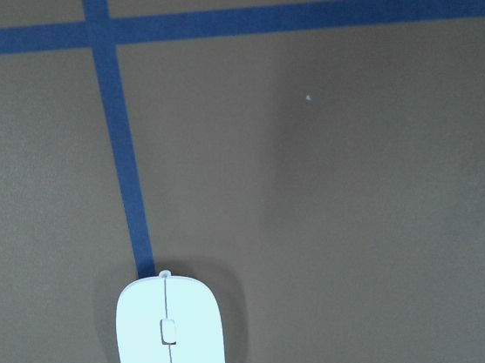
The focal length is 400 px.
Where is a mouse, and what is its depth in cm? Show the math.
Pixel: (168, 321)
Opposite edges: (118, 347), (222, 339)
Apparent size = √((222 - 118)² + (347 - 339)²) = 104 px
Actual size ≈ 5.6 cm
Distance = focal length · actual size / apparent size = 400 · 5.6 / 104 = 21.5 cm
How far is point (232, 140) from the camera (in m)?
0.185
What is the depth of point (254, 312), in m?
0.232
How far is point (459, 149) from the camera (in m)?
0.184
